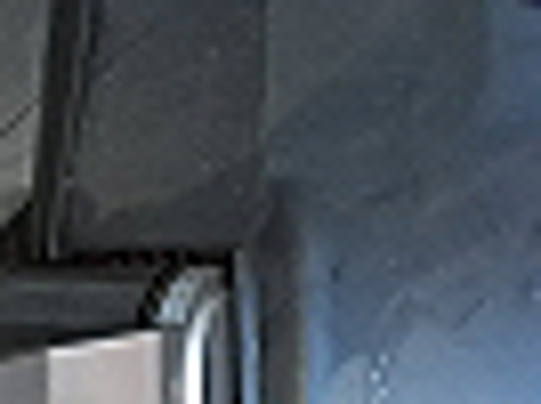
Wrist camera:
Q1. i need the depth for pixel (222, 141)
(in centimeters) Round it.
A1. 52 centimeters

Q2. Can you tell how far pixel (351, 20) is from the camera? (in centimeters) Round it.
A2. 47 centimeters

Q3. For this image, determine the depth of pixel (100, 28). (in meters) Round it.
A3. 0.59 meters

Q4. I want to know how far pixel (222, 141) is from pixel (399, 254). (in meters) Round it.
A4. 0.16 meters

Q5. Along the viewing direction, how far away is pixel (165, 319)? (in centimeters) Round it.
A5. 39 centimeters

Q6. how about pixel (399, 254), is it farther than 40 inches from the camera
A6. no

